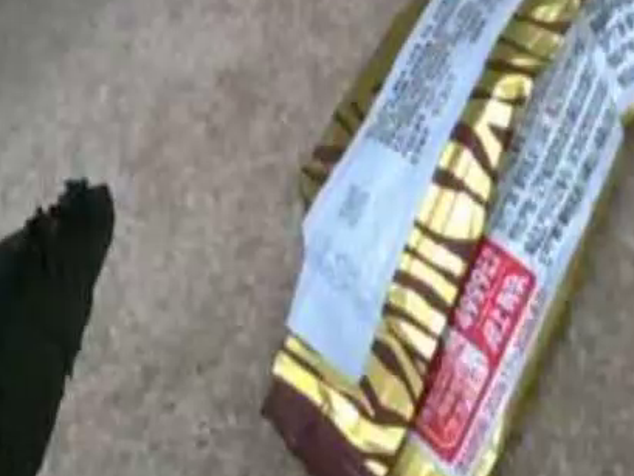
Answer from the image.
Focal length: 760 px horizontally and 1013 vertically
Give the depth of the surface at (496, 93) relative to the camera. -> Maybe 14.8 cm.
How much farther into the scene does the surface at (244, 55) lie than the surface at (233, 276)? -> My estimate is 2.9 cm.
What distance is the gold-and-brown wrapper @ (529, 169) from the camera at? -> It's roughly 15.1 cm from the lens.
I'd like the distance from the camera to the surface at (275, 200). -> It's roughly 19.5 cm from the lens.
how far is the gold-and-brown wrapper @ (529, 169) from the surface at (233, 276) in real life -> The distance is about 7.7 cm.
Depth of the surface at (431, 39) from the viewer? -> 17.3 cm, roughly.
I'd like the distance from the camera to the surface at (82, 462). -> That's 18.3 cm.
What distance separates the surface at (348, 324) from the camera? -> 16.1 cm or so.
